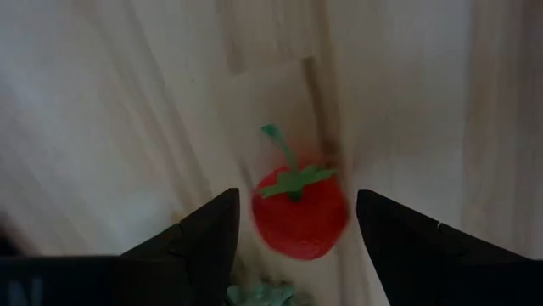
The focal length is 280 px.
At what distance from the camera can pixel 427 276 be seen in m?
0.066

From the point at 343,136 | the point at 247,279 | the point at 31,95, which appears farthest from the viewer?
the point at 247,279

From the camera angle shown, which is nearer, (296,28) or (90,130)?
(296,28)

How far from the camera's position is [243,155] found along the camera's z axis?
127 millimetres

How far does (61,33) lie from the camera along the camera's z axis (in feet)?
0.380

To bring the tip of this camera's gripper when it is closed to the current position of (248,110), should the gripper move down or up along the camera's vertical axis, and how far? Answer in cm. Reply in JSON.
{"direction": "up", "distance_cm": 3.8}

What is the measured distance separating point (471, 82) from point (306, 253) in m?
0.087

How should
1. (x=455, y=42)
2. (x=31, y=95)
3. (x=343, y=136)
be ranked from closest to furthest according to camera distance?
(x=455, y=42), (x=343, y=136), (x=31, y=95)

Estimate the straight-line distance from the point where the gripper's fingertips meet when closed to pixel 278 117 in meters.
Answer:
0.036

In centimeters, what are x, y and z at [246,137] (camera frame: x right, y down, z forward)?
(-1.2, -0.8, 12.2)

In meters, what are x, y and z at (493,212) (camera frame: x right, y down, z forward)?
(0.093, 0.024, 0.115)

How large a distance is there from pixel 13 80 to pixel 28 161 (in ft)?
0.165

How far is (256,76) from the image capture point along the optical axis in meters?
0.108

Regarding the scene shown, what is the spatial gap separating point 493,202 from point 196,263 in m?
0.121

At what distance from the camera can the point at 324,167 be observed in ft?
0.395

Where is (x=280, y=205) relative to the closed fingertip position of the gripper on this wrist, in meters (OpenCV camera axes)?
(-0.007, 0.001, 0.001)

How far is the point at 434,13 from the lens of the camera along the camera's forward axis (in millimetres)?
87

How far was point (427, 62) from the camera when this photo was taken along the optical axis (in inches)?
3.69

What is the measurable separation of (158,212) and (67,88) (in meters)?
0.077

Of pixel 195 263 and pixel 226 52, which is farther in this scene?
pixel 226 52

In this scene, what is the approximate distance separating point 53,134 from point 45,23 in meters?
0.057

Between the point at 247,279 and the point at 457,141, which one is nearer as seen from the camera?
the point at 457,141

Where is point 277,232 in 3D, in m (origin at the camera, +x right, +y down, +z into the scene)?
(0.002, 0.031, 0.110)

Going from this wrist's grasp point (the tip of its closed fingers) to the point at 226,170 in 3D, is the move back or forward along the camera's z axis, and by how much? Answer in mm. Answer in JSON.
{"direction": "forward", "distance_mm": 23}

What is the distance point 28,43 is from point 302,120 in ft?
0.416

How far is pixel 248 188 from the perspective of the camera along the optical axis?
0.135 meters
